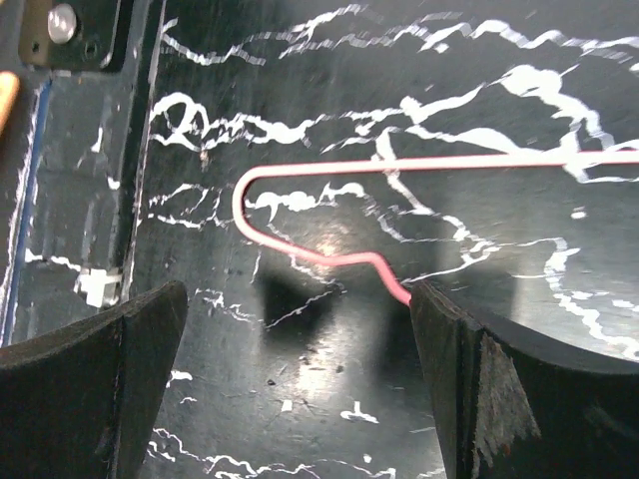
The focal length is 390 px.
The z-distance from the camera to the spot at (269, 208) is 19 centimeters.
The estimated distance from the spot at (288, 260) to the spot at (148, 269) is 8 centimeters.
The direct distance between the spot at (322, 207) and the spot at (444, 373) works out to 9 centimeters.
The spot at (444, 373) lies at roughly 11 centimeters from the camera.
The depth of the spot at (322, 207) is 18 centimeters.
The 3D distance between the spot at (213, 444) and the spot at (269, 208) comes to 12 centimeters.
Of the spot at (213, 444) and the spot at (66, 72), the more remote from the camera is the spot at (66, 72).
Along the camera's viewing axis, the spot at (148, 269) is 21 centimeters out.
